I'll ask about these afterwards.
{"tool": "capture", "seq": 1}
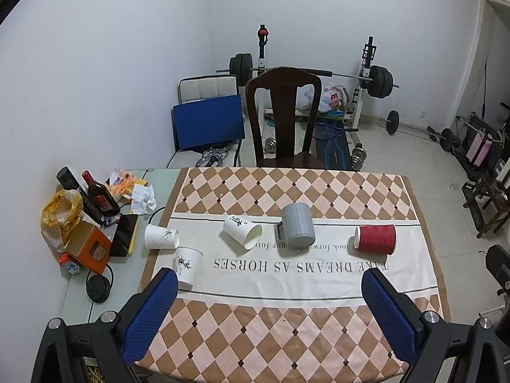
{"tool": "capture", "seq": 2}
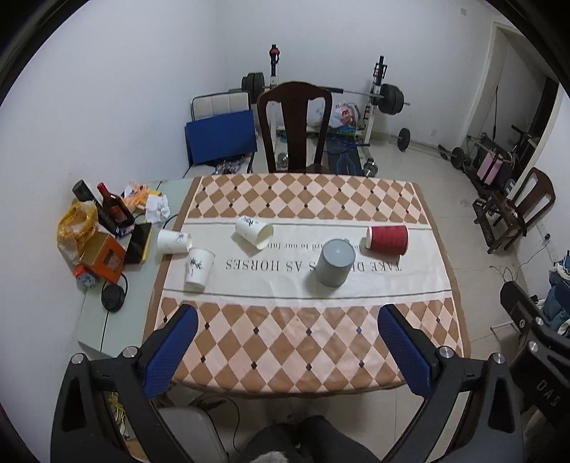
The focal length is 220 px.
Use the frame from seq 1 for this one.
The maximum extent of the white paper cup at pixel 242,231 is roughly 4 inches.
